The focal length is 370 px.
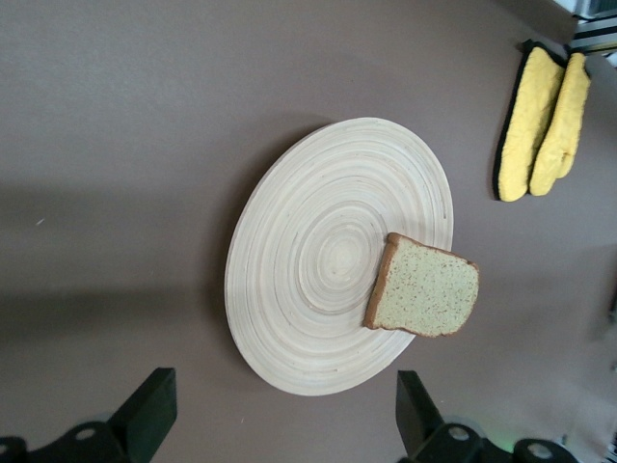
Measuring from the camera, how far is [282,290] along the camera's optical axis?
14.73 inches

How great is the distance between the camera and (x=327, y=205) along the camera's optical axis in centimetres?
38.3

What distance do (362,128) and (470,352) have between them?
18.97 inches

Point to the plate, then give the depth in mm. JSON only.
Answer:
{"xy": [318, 260], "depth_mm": 398}

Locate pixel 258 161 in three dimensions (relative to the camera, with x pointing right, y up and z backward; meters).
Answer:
(-0.049, 0.069, -0.348)

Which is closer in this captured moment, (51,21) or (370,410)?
(51,21)

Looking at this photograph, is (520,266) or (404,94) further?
(520,266)

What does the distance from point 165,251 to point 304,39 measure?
0.23 meters

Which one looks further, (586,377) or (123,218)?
(586,377)

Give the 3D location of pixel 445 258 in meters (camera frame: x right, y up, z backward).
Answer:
(0.163, -0.027, -0.453)

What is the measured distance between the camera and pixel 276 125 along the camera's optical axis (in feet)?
1.14

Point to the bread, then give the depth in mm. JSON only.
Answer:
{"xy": [425, 289], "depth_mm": 451}

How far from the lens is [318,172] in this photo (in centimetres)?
35.4

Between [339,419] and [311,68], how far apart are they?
428 mm

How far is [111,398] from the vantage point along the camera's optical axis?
1.043 feet

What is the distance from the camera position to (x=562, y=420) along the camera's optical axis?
102.9 centimetres

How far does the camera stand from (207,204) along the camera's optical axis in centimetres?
32.9

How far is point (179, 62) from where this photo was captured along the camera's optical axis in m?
0.29

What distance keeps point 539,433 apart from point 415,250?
2.763 ft
